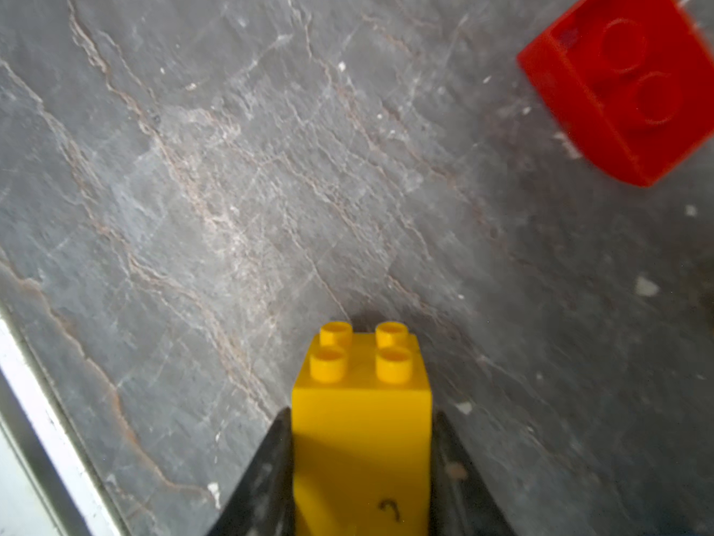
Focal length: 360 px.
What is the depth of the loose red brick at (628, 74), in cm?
8.9
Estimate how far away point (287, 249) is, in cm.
12.0
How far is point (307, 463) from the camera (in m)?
0.076
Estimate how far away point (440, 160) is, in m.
0.117
